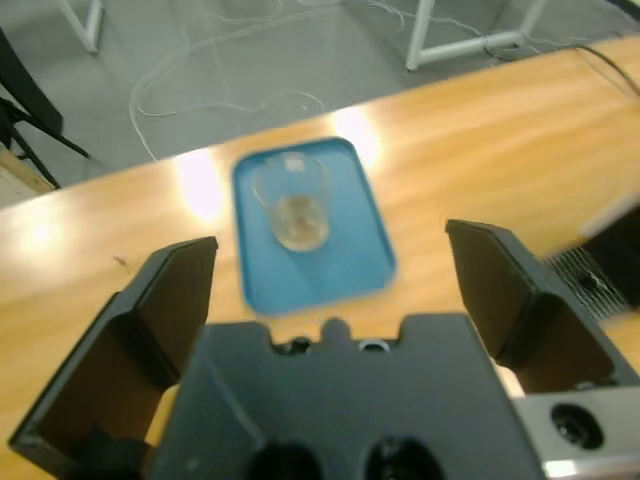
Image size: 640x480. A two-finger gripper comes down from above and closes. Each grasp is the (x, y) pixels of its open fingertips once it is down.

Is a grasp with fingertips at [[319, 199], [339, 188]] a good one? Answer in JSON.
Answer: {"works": false, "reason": "misses"}

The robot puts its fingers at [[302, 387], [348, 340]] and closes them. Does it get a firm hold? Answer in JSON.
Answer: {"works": false, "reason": "misses"}

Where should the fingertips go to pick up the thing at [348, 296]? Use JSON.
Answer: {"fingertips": [[360, 203], [381, 198]]}

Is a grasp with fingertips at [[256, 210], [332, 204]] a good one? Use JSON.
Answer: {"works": true}

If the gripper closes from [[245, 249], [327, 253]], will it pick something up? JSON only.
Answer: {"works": false, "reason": "misses"}

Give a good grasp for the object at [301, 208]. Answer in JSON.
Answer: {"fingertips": [[256, 208], [332, 199]]}

